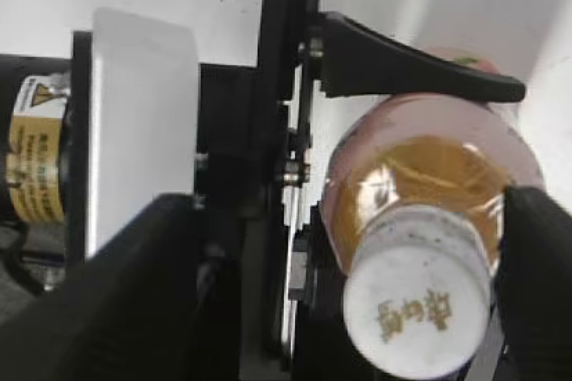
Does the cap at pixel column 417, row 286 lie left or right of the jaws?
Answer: Right
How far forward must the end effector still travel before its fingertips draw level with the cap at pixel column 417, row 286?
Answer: About 0.8 centimeters
